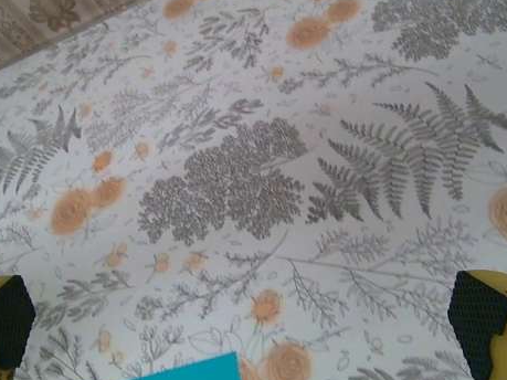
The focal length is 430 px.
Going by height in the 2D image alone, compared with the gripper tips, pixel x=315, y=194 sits higher.
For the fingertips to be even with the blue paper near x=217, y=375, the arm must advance 5 in.
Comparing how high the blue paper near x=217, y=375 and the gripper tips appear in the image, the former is lower.
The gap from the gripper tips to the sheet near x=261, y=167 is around 10 in.
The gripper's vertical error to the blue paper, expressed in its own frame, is 8 in down.
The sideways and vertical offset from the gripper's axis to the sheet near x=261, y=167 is 1 in right and 4 in down.
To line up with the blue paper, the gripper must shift left.
